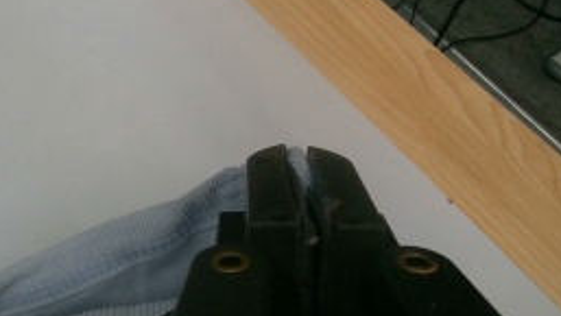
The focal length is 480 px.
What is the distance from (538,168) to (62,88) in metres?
0.286

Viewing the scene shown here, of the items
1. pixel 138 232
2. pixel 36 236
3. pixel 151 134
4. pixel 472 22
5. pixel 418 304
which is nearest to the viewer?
pixel 418 304

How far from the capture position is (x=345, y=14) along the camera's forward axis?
1.115 ft

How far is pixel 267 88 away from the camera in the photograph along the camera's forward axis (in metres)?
0.276

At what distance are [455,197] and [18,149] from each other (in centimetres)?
24.0

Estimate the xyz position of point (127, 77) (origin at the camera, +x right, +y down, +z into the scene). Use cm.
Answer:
(-8.6, -4.6, 26.3)

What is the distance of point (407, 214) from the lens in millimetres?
253

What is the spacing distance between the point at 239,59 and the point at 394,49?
0.376 feet

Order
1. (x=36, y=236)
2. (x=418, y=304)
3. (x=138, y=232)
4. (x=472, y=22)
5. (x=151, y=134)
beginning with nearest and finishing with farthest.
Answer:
(x=418, y=304)
(x=138, y=232)
(x=36, y=236)
(x=151, y=134)
(x=472, y=22)

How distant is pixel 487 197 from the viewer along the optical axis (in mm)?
286

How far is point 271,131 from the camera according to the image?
26.2 centimetres

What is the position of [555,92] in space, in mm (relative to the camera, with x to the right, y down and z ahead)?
(666, -159, 1198)

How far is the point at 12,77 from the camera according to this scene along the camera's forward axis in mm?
249

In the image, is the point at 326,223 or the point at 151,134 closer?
the point at 326,223

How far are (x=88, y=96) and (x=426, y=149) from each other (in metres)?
0.200

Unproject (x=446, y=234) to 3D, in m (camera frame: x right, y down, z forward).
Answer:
(0.085, 0.040, 0.251)

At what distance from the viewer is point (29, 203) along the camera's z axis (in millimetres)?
220

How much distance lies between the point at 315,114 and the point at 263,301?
21.5cm

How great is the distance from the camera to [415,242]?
0.246 m

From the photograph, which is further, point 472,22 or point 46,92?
point 472,22

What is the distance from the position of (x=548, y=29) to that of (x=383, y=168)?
1280 millimetres

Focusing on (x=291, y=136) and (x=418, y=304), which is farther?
(x=291, y=136)

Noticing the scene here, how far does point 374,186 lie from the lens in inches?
10.12
